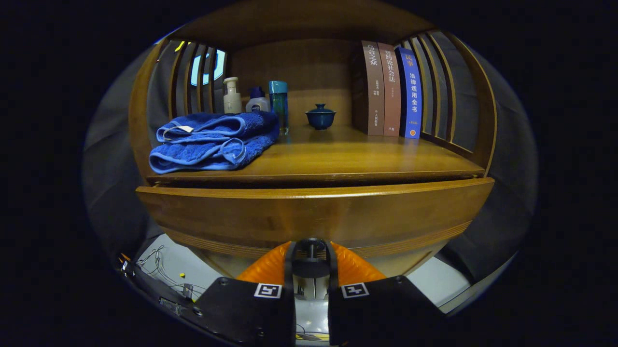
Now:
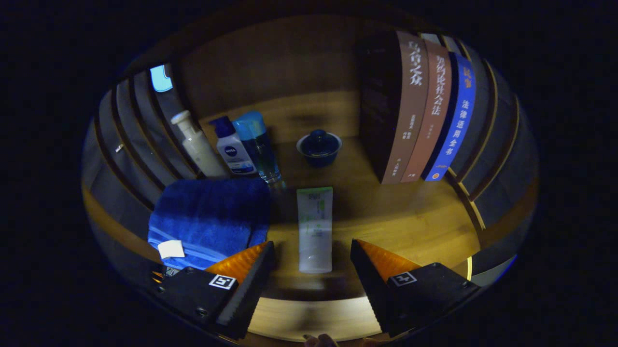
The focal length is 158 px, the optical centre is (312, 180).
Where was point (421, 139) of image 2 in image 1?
[387, 97]
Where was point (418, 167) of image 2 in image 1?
[394, 122]
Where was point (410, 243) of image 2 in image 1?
[399, 152]
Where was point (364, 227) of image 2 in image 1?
[354, 144]
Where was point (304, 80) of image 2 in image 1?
[314, 80]
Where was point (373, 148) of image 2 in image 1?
[360, 118]
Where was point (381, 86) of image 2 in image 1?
[359, 75]
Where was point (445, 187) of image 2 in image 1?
[424, 141]
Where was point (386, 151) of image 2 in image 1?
[366, 108]
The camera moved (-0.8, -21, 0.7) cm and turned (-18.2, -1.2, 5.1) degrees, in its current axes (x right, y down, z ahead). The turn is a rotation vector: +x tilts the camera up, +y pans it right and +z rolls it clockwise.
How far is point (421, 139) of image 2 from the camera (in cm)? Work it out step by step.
Match in image 1: (387, 97)
Lens distortion: too large to triangulate
Depth ≈ 16.5 cm
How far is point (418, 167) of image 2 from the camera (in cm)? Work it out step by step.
Match in image 1: (394, 122)
Lens distortion: too large to triangulate
Depth ≈ 21.0 cm
